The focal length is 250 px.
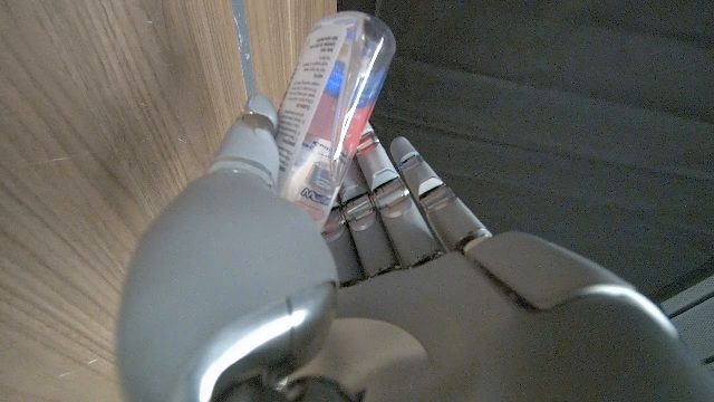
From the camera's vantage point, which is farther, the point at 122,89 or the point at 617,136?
the point at 617,136

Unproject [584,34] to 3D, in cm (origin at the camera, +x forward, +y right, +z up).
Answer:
(37.1, 34.7, 23.8)

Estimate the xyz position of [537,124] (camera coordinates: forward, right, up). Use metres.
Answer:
(0.458, 0.342, 0.141)

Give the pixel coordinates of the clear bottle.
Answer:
[330,101]

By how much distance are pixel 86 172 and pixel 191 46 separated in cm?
12.0

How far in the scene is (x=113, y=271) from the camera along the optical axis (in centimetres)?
19.8

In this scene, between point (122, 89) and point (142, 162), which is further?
point (142, 162)

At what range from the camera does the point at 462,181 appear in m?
0.569

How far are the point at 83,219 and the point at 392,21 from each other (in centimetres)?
47.3

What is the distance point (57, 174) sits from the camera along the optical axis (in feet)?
0.495

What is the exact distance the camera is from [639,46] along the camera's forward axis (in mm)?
361

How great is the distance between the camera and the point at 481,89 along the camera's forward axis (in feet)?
1.479

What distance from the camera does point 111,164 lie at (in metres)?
0.177

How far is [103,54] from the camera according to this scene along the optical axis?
0.157 m

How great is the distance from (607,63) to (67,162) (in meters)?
0.639

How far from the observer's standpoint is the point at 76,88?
14.9 cm

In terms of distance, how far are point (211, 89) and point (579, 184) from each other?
0.651m

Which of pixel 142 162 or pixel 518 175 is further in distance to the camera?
pixel 518 175
